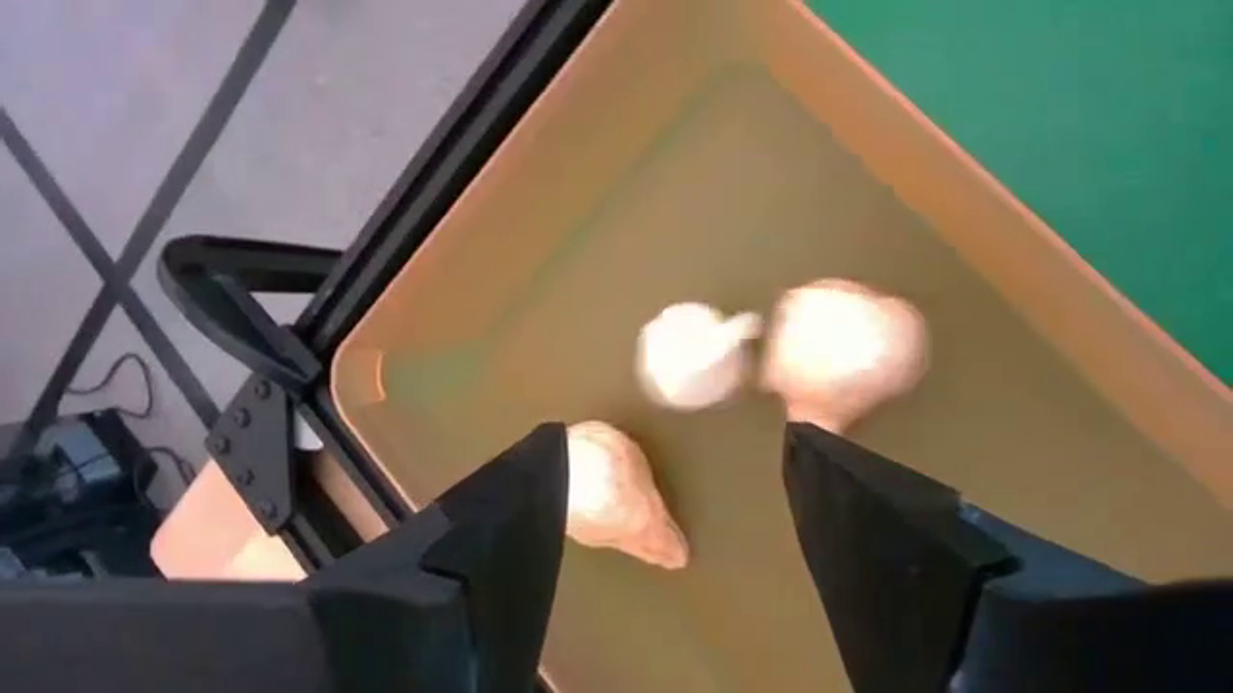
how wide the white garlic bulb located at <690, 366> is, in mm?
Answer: roughly 38 mm
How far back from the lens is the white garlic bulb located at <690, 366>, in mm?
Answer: The white garlic bulb located at <690, 366> sits about 207 mm away.
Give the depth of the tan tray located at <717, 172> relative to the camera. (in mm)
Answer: About 222 mm from the camera.
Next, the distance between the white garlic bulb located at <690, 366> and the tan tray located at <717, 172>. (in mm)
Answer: About 71 mm apart.
